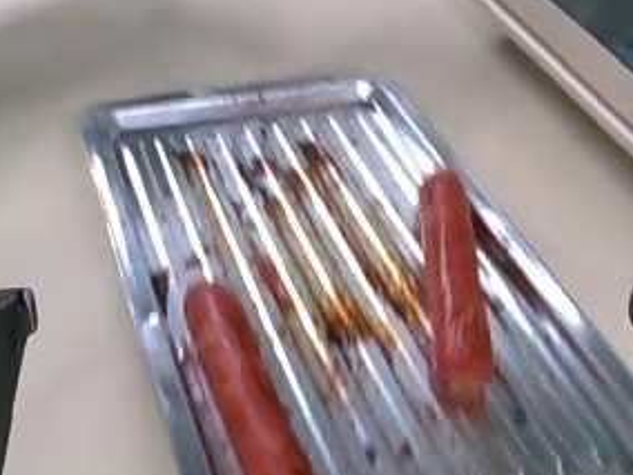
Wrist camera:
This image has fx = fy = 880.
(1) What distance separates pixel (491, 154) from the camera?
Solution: ~38.2 cm
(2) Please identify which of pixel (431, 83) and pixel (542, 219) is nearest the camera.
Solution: pixel (542, 219)
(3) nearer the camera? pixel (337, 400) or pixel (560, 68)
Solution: pixel (337, 400)
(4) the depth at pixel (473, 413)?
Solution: ~26.7 cm
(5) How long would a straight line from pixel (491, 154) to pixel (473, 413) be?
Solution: ~14.8 cm
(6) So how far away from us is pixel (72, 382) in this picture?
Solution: ~27.0 cm
